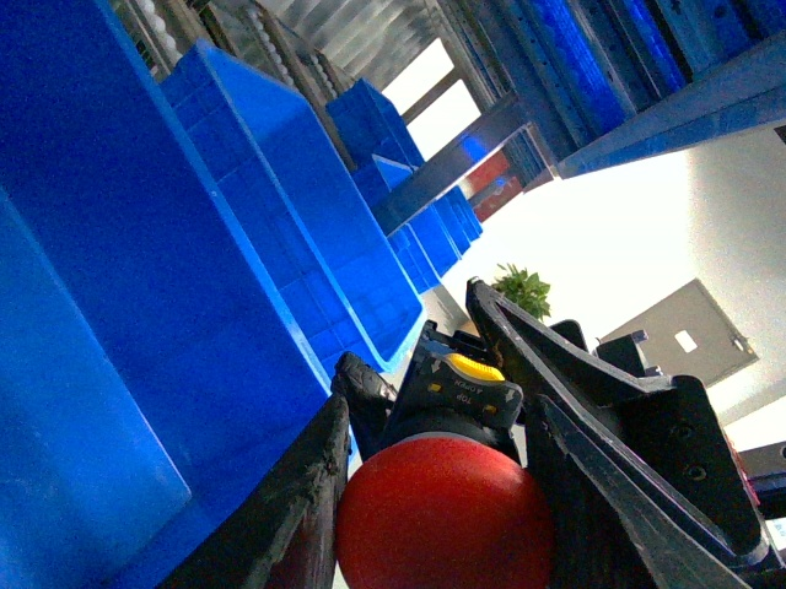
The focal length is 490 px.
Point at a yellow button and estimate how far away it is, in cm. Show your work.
Location: (464, 365)
Edges: (446, 358), (503, 380)
Apparent span = sqrt((503 - 446)^2 + (380 - 358)^2) = 61 px
Real span: about 1.5 cm
Depth = focal length * real span / apparent span = 490 * 1.5 / 61 = 12.0 cm
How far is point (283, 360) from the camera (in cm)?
41.3
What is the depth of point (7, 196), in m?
0.408
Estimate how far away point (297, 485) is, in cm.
7.1
